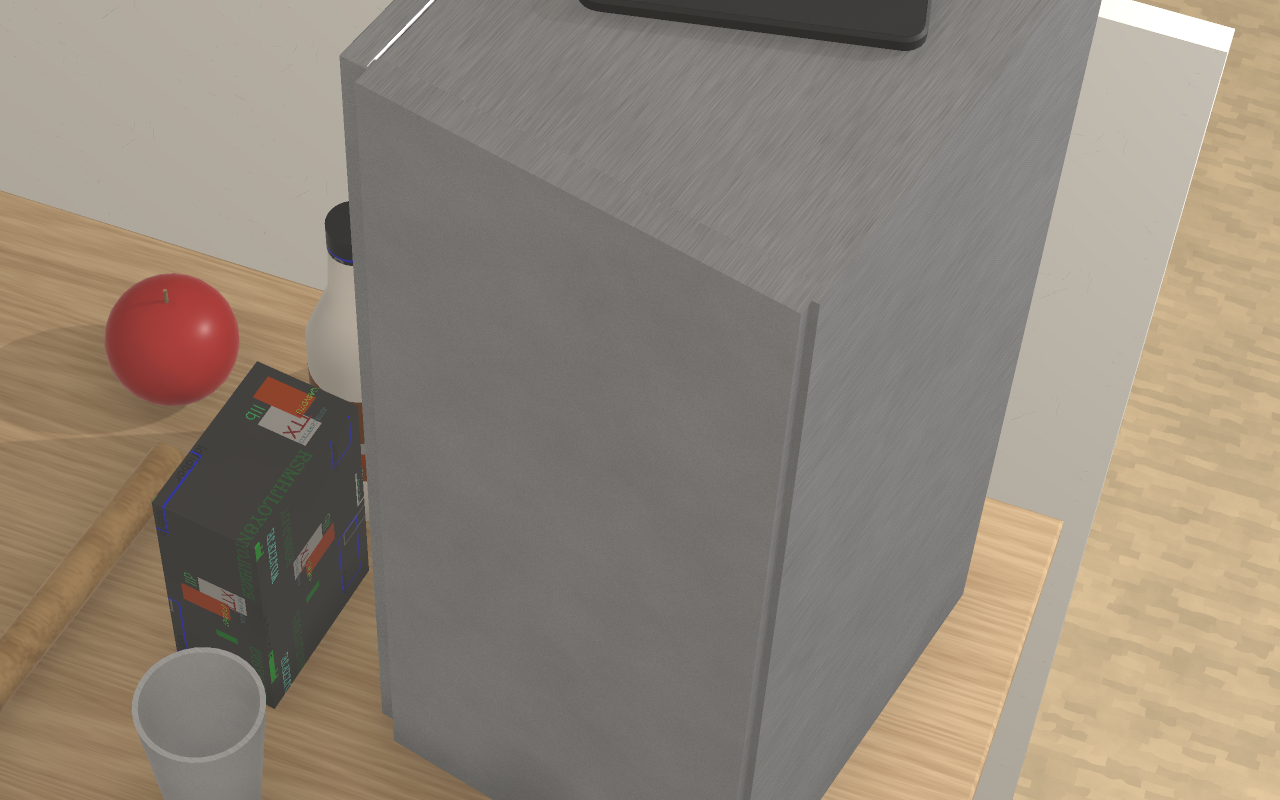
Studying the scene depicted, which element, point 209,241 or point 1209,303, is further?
point 1209,303

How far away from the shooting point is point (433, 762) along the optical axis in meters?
1.587

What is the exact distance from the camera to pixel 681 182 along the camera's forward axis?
114.9 cm

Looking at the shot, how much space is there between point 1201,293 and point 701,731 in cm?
162.0

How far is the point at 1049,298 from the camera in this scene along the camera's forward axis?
1.900 meters

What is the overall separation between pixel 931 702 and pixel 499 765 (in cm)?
25.1

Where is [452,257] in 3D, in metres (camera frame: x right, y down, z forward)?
(-0.078, -0.060, 1.223)

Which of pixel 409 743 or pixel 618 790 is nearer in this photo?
pixel 618 790

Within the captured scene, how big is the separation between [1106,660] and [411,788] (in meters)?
1.192

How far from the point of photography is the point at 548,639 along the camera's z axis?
141.2cm

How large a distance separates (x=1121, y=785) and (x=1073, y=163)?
3.022 ft

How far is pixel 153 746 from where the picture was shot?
1463 mm

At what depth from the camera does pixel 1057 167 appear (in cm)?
136.1

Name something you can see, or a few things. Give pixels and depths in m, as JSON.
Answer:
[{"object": "box", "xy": [266, 526], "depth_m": 1.486}]

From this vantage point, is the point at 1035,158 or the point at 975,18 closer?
the point at 975,18

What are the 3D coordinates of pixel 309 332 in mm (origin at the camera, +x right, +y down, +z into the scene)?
(-178, -36, 1579)

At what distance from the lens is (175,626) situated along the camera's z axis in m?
1.587

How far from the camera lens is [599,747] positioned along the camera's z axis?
1462 millimetres
